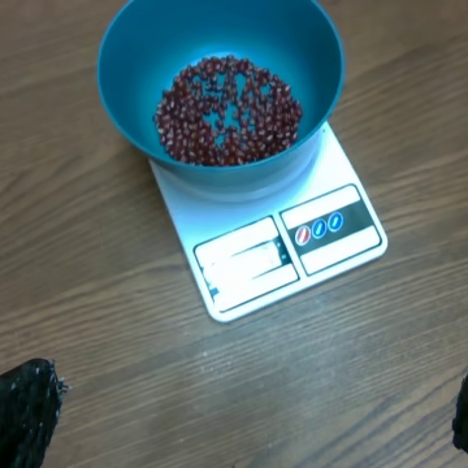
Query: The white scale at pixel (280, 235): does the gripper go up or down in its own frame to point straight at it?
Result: down
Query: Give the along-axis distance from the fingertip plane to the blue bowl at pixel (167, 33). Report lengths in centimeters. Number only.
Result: 28.8
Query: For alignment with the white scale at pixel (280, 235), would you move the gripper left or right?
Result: right
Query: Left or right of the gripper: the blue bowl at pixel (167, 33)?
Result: left
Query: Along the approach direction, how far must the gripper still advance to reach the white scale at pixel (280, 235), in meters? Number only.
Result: 0.226
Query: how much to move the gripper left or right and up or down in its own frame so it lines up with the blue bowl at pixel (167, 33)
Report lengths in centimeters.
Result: 7.6 to the left, 6.9 up
